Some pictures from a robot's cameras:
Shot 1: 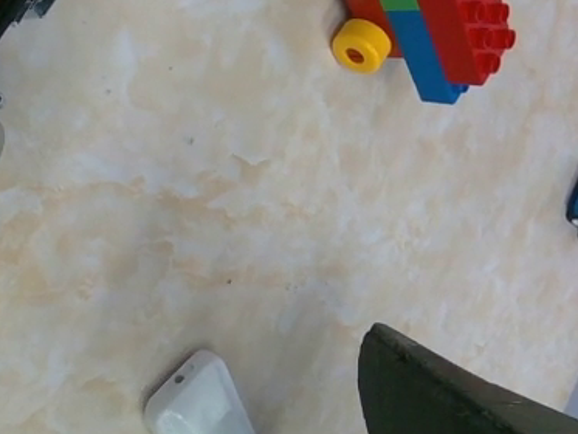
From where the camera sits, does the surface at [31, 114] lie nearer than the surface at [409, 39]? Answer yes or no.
yes
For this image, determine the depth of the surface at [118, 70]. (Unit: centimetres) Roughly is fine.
27 cm
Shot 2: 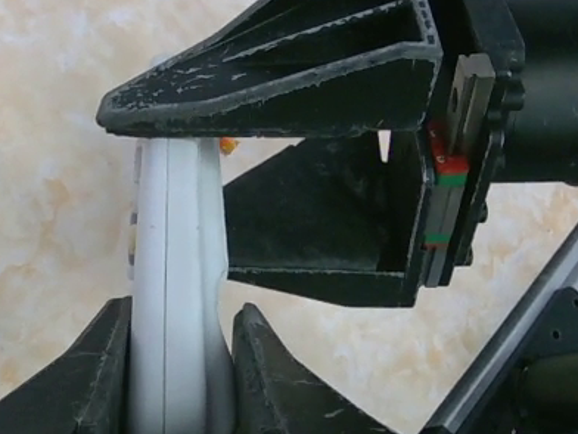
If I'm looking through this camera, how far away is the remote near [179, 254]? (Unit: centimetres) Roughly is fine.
13 cm
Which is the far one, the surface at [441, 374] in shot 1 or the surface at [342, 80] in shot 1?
the surface at [342, 80] in shot 1
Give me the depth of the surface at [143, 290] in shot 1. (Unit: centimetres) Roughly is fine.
30 cm
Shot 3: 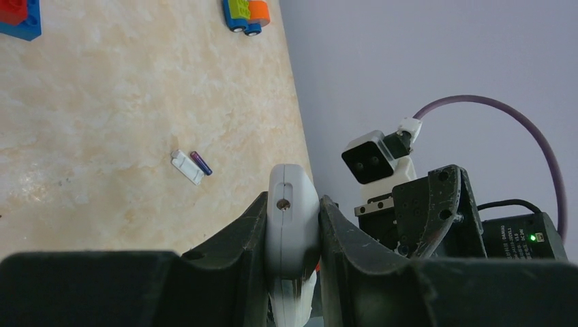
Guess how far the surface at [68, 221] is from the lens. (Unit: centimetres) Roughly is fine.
28 cm
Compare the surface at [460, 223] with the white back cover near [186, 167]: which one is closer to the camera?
the surface at [460, 223]
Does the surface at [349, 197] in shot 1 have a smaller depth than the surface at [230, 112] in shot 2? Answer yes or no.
no
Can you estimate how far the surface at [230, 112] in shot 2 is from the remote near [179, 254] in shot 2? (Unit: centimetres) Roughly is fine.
4 cm
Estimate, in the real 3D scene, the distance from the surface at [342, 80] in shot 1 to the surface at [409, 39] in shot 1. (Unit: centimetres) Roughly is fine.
4 cm
